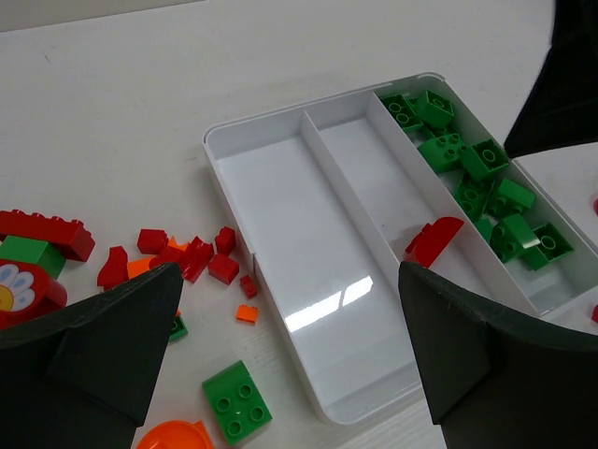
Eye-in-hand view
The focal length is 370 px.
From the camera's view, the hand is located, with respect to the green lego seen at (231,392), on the right.
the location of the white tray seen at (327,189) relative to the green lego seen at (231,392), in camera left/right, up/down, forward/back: 72 mm right, 148 mm up and 109 mm forward
